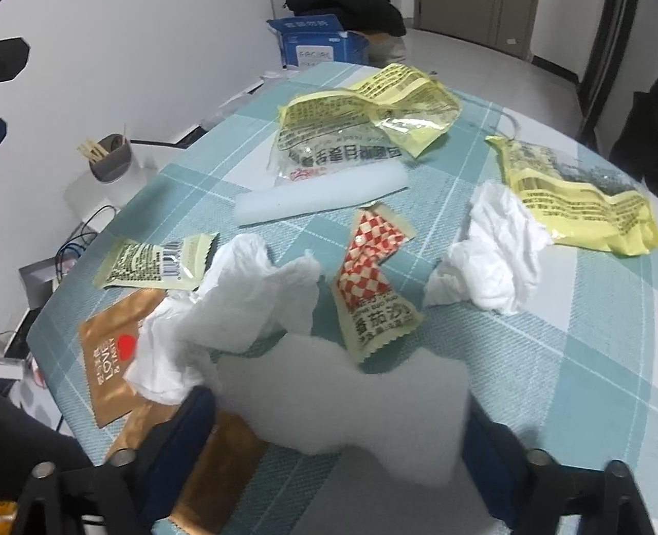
Input: Camera distance of the crumpled tissue at (x=232, y=306)? Don't use digits. It may not be in the frame, in which case answer "missing".
Output: Twelve centimetres.
Input: In this photo, does the foam roll at (x=320, y=198) lie less than 10 centimetres from the point the shot was taken from? It may not be in the frame, in which case answer "missing".
Output: No.
Input: Camera-to-point (x=344, y=168) range? Don't use digits.
Output: Nineteen centimetres.
Input: need distance point (x=103, y=275) to point (x=237, y=84)
Don't use digits.
Output: One hundred nine centimetres.
